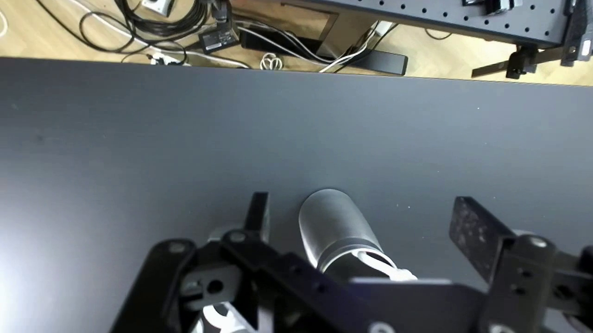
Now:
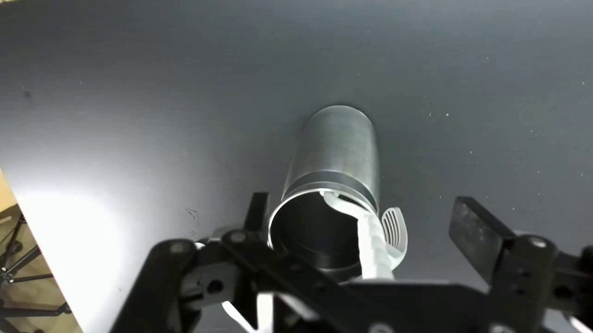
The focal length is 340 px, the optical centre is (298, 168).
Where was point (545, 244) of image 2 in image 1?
on the gripper
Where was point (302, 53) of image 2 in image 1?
[311, 147]
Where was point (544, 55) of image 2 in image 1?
[473, 176]
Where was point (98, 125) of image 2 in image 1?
[108, 177]
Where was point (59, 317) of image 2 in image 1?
out of view
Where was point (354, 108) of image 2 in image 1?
[344, 194]
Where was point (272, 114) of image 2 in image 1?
[277, 189]
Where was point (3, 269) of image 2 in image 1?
out of view
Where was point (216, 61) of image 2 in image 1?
[239, 140]
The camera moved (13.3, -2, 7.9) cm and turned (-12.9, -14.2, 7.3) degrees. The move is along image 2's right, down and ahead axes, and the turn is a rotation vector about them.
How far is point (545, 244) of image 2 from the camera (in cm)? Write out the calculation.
Same point in image 1: it moves with the camera, so can't triangulate
Depth by eye ≈ 11.5 cm
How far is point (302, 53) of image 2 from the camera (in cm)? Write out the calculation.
Same point in image 1: (311, 147)
Lens distortion: small
With the camera's turn undone = (311, 147) rotated by (12.9, 14.2, -7.3) degrees = (392, 58)
Disparity in x = 392 − 302 = 90 px
Pixels from centre = 392 − 298 = 94 px
Depth = (focal length × move right − pixels from centre × move ahead) ÷ disparity = (340 × 13.3 − 94 × 7.9) ÷ 90 = (4522 − 742.6) ÷ 90 = 3779.4 ÷ 90 = 42.0 cm
